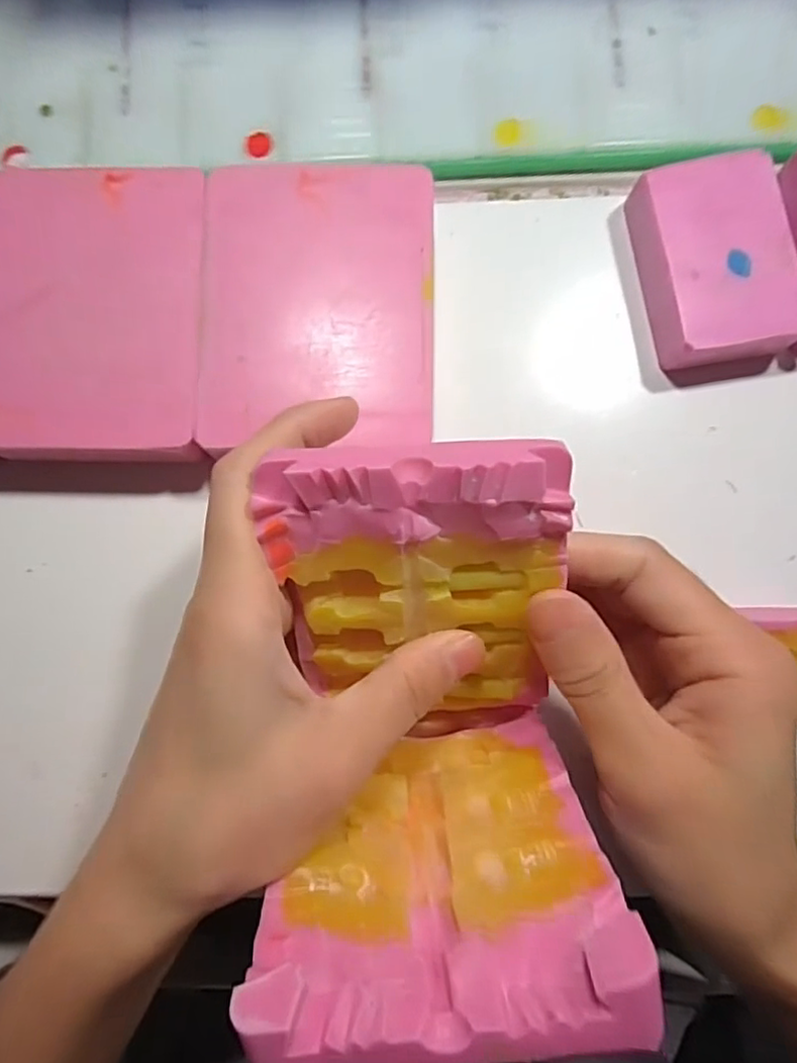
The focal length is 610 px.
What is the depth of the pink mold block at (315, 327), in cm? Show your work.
Edges: (359, 164), (359, 442)
Real span ≈ 9.7 cm
Apparent span = 442 − 164 = 278 px
Distance = focal length × real span ÷ apparent span = 610 × 9.7 ÷ 278 = 21.3 cm
